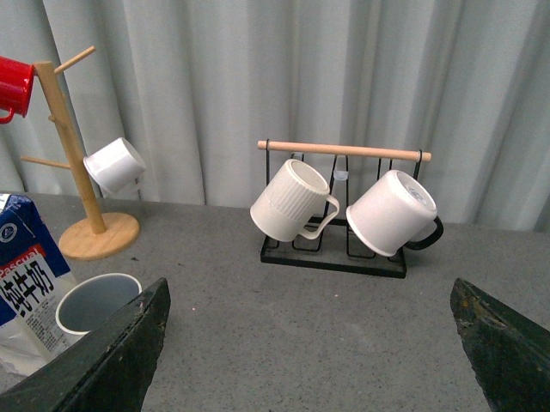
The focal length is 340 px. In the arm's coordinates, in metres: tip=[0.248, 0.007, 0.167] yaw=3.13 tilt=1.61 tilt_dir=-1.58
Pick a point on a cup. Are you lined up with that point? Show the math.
Cup: at (298, 190)
Going straight down, the gripper lands: below the image
Gap right in the image ~ 0.017 m
Gap up in the image ~ 0.336 m
Image right, in the arm's axes = (cos(yaw), sin(yaw)) = (cos(3.13), sin(3.13)) = (-1.000, 0.012)
Image up, in the arm's axes = (-sin(yaw), cos(yaw)) = (-0.012, -1.000)
Move = gap right * image right + gap up * image up = 0.017 * (-1.000, 0.012) + 0.336 * (-0.012, -1.000) = (-0.021, -0.336) m
Goal = tip + move = (0.248, 0.007) + (-0.021, -0.336) = (0.227, -0.329) m
Length of the move = sqrt((-0.021)**2 + (-0.336)**2) = 0.337 m
Lined up (within 0.02 m)? 0.337 >= 0.02, so no
